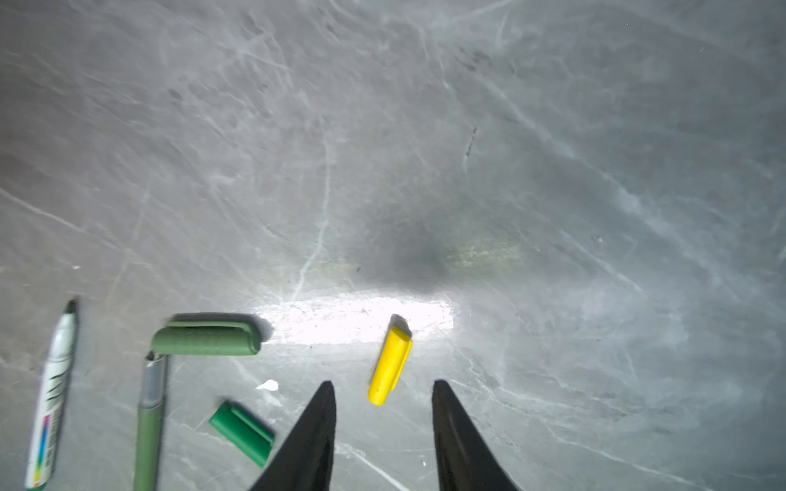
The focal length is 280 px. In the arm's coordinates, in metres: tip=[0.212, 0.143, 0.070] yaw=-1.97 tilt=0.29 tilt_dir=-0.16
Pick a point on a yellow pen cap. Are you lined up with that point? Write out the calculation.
Yellow pen cap: pixel (391, 365)
Spot straight below the gripper: (393, 316)
Offset right in the image ≈ 0.000 m
Offset up in the image ≈ -0.023 m
Image right, in the arm's axes = (cos(yaw), sin(yaw)) = (cos(-1.97), sin(-1.97)) = (-0.389, -0.921)
Image up, in the arm's axes = (-sin(yaw), cos(yaw)) = (0.921, -0.389)
Move = offset right * image right + offset up * image up = 0.000 * (-0.389, -0.921) + (-0.023) * (0.921, -0.389) = (-0.021, 0.009) m
New position = tip + move = (0.212, 0.143) + (-0.021, 0.009) = (0.191, 0.152) m
Distance to move = sqrt((-0.021)^2 + 0.009^2) = 0.023 m
Lined up (within 0.02 m)? 0.023 >= 0.02, so no
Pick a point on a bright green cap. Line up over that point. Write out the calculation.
Bright green cap: pixel (242, 434)
Spot straight below the gripper: (393, 316)
Offset right in the image ≈ -0.089 m
Offset up in the image ≈ -0.070 m
Image right, in the arm's axes = (cos(yaw), sin(yaw)) = (cos(-1.97), sin(-1.97)) = (-0.389, -0.921)
Image up, in the arm's axes = (-sin(yaw), cos(yaw)) = (0.921, -0.389)
Move = offset right * image right + offset up * image up = -0.089 * (-0.389, -0.921) + (-0.070) * (0.921, -0.389) = (-0.030, 0.109) m
New position = tip + move = (0.212, 0.143) + (-0.030, 0.109) = (0.182, 0.252) m
Distance to move = sqrt((-0.030)^2 + 0.109^2) = 0.113 m
Lined up already (within 0.02 m)? 0.113 >= 0.02, so no
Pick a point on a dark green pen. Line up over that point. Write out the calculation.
Dark green pen: pixel (148, 425)
Spot straight below the gripper: (393, 316)
Offset right in the image ≈ -0.145 m
Offset up in the image ≈ -0.067 m
Image right, in the arm's axes = (cos(yaw), sin(yaw)) = (cos(-1.97), sin(-1.97)) = (-0.389, -0.921)
Image up, in the arm's axes = (-sin(yaw), cos(yaw)) = (0.921, -0.389)
Move = offset right * image right + offset up * image up = -0.145 * (-0.389, -0.921) + (-0.067) * (0.921, -0.389) = (-0.005, 0.160) m
New position = tip + move = (0.212, 0.143) + (-0.005, 0.160) = (0.207, 0.303) m
Distance to move = sqrt((-0.005)^2 + 0.160^2) = 0.160 m
Lined up already (within 0.02 m)? 0.160 >= 0.02, so no
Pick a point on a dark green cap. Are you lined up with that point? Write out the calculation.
Dark green cap: pixel (207, 337)
Spot straight below the gripper: (393, 316)
Offset right in the image ≈ -0.102 m
Offset up in the image ≈ -0.012 m
Image right, in the arm's axes = (cos(yaw), sin(yaw)) = (cos(-1.97), sin(-1.97)) = (-0.389, -0.921)
Image up, in the arm's axes = (-sin(yaw), cos(yaw)) = (0.921, -0.389)
Move = offset right * image right + offset up * image up = -0.102 * (-0.389, -0.921) + (-0.012) * (0.921, -0.389) = (0.029, 0.099) m
New position = tip + move = (0.212, 0.143) + (0.029, 0.099) = (0.241, 0.242) m
Distance to move = sqrt(0.029^2 + 0.099^2) = 0.103 m
Lined up (within 0.02 m)? 0.103 >= 0.02, so no
